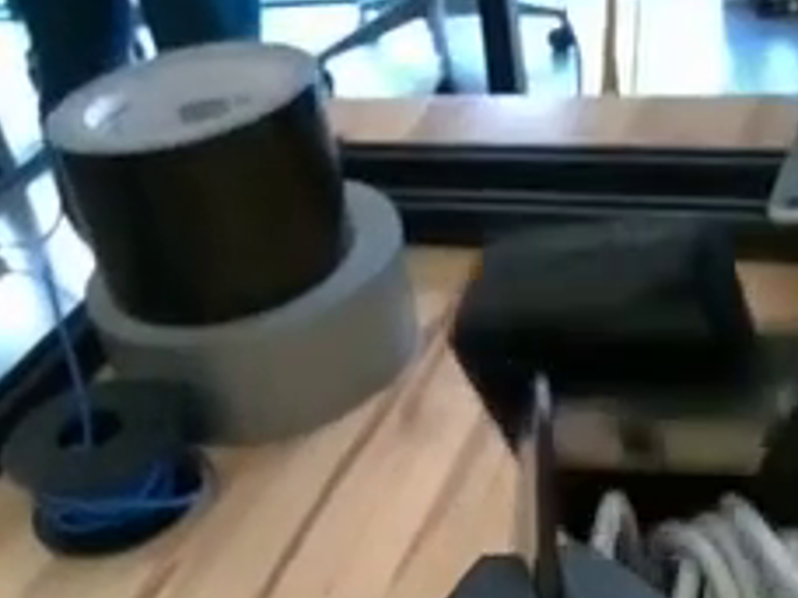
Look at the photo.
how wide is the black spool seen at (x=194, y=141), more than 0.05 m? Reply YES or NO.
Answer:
YES.
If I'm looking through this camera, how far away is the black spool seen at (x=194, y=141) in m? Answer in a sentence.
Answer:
It's roughly 0.395 m from the lens.
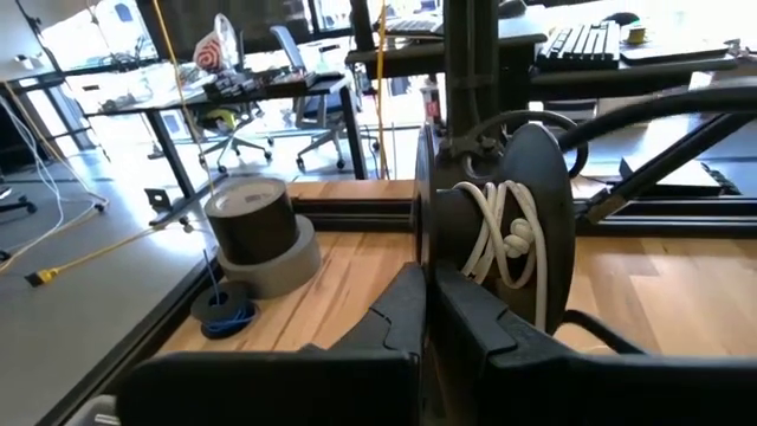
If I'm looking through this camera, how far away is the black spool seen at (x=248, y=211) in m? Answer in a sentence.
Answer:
It's roughly 0.461 m from the lens.
